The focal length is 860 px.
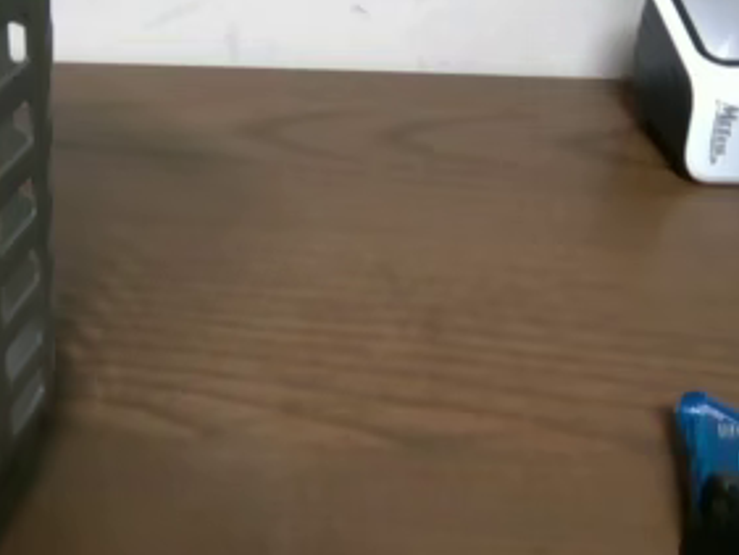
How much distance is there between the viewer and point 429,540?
0.295 metres

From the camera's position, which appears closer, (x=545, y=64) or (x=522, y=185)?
(x=522, y=185)

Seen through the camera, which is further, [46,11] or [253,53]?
[253,53]

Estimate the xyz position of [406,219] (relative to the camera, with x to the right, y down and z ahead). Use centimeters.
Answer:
(1.8, -3.1, 45.3)

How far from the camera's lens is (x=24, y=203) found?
0.231m

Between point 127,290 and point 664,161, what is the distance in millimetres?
325

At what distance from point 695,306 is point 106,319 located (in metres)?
0.267

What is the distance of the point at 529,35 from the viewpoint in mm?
602

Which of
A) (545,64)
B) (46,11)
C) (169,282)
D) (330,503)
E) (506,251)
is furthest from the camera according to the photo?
(545,64)

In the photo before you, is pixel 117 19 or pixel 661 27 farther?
pixel 117 19

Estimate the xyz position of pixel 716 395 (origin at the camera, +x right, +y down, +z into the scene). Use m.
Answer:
(0.138, 0.047, 0.365)

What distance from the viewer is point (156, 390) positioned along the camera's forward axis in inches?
13.27

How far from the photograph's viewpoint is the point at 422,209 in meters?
0.462

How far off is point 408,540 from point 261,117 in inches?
12.56

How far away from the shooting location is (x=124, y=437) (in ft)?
1.035

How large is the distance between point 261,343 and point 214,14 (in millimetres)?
310

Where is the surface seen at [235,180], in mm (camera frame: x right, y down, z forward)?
(-76, -55, 473)

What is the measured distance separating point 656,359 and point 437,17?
309 millimetres

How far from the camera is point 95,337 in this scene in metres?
0.358

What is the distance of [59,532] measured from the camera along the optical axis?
0.919ft

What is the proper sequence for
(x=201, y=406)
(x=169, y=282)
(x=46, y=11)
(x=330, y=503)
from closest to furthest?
(x=46, y=11) < (x=330, y=503) < (x=201, y=406) < (x=169, y=282)

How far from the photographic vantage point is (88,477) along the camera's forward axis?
299 millimetres

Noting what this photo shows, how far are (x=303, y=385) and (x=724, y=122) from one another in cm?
29.2
